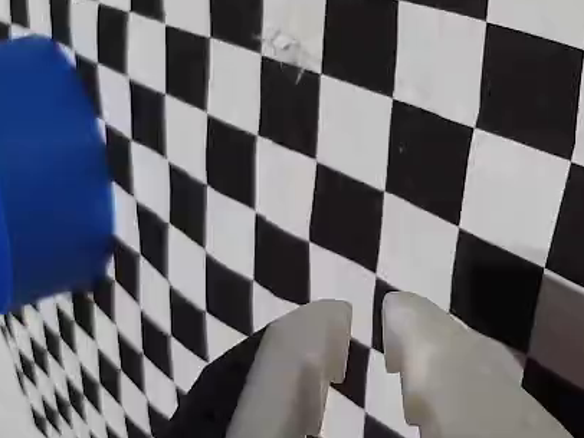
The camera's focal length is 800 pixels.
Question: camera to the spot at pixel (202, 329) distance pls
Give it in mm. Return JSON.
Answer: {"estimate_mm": 234}

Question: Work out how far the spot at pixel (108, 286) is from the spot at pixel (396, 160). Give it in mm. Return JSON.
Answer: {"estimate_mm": 158}

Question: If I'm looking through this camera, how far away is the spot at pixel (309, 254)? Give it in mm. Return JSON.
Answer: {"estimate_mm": 186}

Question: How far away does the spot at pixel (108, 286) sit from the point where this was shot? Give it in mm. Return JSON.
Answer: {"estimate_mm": 282}

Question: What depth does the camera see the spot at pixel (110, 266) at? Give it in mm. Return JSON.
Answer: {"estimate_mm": 277}

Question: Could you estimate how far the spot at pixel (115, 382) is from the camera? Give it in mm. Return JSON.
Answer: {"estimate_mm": 303}

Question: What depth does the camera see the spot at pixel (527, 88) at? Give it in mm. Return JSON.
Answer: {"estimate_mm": 128}

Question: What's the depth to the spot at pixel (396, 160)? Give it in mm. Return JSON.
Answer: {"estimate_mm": 156}

